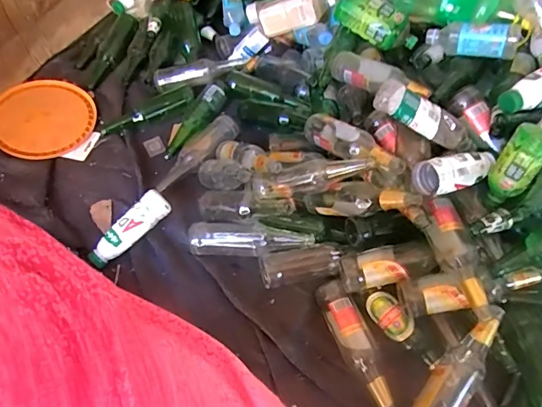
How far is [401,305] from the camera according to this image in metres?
0.85

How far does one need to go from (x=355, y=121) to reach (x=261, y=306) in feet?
1.50

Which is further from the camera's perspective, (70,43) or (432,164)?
(70,43)

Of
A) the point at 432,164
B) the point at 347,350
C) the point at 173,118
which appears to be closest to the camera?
the point at 432,164

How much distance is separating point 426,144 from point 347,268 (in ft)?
0.91

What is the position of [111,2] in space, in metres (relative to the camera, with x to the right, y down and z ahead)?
(-0.484, -0.611, 1.351)

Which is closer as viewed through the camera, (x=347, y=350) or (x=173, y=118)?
(x=347, y=350)

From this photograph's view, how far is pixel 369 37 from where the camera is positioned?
108.7 cm

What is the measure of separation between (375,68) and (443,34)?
0.17 m

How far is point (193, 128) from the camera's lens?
1.17 metres

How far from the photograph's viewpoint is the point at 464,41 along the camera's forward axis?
2.993 ft

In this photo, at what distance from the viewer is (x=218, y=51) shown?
1335 mm

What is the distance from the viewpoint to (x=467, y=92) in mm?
905

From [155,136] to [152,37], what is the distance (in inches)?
13.60

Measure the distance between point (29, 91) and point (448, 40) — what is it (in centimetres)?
105.7

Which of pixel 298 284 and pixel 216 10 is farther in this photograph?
pixel 216 10

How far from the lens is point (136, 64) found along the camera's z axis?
1.33 meters

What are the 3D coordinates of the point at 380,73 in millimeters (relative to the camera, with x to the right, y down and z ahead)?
(250, -300, 1043)

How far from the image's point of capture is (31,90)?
47.63 inches

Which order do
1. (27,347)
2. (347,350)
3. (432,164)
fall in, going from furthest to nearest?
1. (347,350)
2. (432,164)
3. (27,347)

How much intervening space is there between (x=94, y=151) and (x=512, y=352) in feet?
3.37

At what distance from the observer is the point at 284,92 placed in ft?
3.99

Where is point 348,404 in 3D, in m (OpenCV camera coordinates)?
(0.137, 0.357, 0.820)
